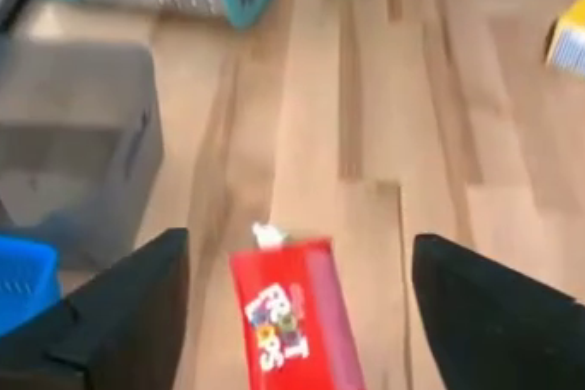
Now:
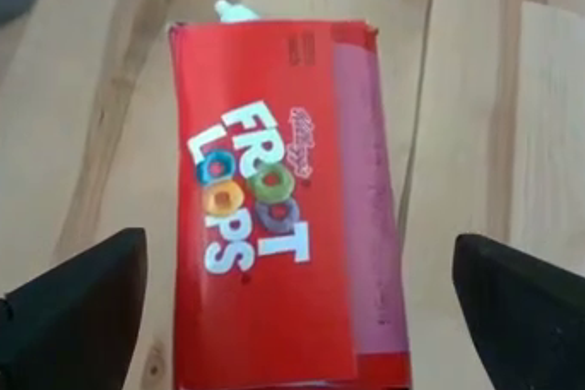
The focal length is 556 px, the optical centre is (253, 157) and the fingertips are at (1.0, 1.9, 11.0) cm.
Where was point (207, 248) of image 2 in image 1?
[261, 357]
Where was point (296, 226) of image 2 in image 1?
[300, 341]
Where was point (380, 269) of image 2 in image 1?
[344, 356]
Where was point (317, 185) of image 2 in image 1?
[308, 320]
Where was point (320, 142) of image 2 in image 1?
[307, 300]
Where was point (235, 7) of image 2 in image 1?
[265, 228]
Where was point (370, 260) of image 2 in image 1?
[339, 352]
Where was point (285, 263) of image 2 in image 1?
[298, 359]
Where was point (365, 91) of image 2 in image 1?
[327, 272]
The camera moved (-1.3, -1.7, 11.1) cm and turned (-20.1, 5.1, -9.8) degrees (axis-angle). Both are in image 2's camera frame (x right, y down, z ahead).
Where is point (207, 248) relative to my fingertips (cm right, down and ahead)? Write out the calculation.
Match in image 1: (261, 357)
Lens distortion: small
Corrected for the turn = (261, 357) rotated by (20.1, -5.1, 9.8) degrees = (196, 150)
Disparity in y = 150 - 248 = -98 px
Pixels from centre = 150 - 157 = -7 px
Depth = (focal length * move down - pixels from centre * move ahead) / disparity = (556 * (-1.7) - (-7) * 11.1) / (-98) = (-945.2 - (-77.7)) / (-98) = -867.5 / (-98) = 8.9 cm
Right of the camera = (x - centre x) * depth / focal length = (207 - 253) * 8.9 / 556 = -0.7 cm
Down from the camera = (y - centre y) * depth / focal length = (248 - 157) * 8.9 / 556 = 1.5 cm
Offset = (right, down, depth) - fingertips = (-0.7, 1.5, 8.9) - (1.0, 1.9, 11.0) = (-1.7, -0.4, -2.1) cm
Between the fingers? maybe
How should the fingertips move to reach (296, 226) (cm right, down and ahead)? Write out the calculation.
Match in image 1: (300, 341)
Lens distortion: small
Corrected for the turn = (300, 341) rotated by (20.1, -5.1, 9.8) degrees = (235, 141)
Disparity in y = 141 - 226 = -85 px
Pixels from centre = 141 - 157 = -16 px
Depth = (focal length * move down - pixels from centre * move ahead) / disparity = (556 * (-1.7) - (-16) * 11.1) / (-85) = (-945.2 - (-177.6)) / (-85) = -767.6 / (-85) = 9.0 cm
Right of the camera = (x - centre x) * depth / focal length = (296 - 253) * 9.0 / 556 = 0.7 cm
Down from the camera = (y - centre y) * depth / focal length = (226 - 157) * 9.0 / 556 = 1.1 cm
Offset = (right, down, depth) - fingertips = (0.7, 1.1, 9.0) - (1.0, 1.9, 11.0) = (-0.3, -0.8, -2.0) cm
Between the fingers? maybe
